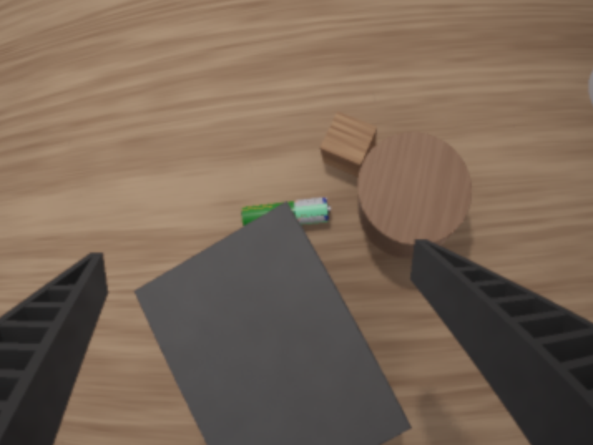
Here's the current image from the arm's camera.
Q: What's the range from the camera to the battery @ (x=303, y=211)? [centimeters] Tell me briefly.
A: I'd say 27.2 cm.
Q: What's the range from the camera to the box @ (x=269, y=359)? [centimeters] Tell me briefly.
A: I'd say 17.9 cm.
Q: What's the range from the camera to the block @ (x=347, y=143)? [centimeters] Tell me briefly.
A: I'd say 26.7 cm.
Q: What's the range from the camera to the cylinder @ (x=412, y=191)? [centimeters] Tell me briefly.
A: I'd say 23.6 cm.
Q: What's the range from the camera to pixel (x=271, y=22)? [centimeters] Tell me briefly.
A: I'd say 32.0 cm.
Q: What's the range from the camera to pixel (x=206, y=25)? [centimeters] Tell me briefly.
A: I'd say 32.6 cm.
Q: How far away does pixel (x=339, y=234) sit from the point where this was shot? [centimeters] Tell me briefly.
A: Its depth is about 28.1 cm.
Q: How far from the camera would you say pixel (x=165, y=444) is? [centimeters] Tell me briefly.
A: Close to 26.5 cm.
